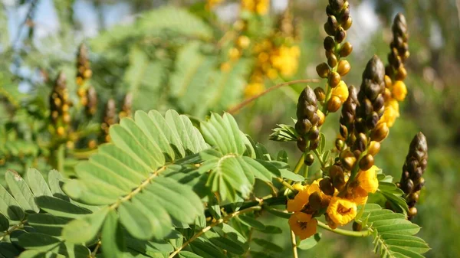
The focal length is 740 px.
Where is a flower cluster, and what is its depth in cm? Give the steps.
Position in the image: (395, 72)
Opposite edges: (389, 126), (402, 14)
Apparent size = √((402 − 389)² + (126 − 14)²) = 113 px
Real size ≈ 10.7 cm
Depth = focal length × real size ÷ apparent size = 740 × 10.7 ÷ 113 = 70.1 cm
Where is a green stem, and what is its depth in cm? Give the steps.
Position in the image: (346, 231)
Opposite edges: (318, 225), (369, 235)
Apparent size = √((369 − 318)² + (235 − 225)²) = 52 px
Real size ≈ 4.3 cm
Depth = focal length × real size ÷ apparent size = 740 × 4.3 ÷ 52 = 61.2 cm
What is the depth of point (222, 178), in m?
0.51
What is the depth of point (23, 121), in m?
0.95
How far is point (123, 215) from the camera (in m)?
0.48
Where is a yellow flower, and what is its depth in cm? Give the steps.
Position in the image: (341, 210)
Opposite edges: (327, 207), (356, 215)
Apparent size = √((356 − 327)² + (215 − 207)²) = 30 px
Real size ≈ 2.2 cm
Depth = focal length × real size ÷ apparent size = 740 × 2.2 ÷ 30 = 54.3 cm
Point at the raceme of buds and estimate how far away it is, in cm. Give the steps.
Position in the image: (414, 171)
Opposite edges: (409, 218), (419, 132)
Apparent size = √((419 − 409)² + (218 − 132)²) = 87 px
Real size ≈ 7.3 cm
Depth = focal length × real size ÷ apparent size = 740 × 7.3 ÷ 87 = 62.1 cm
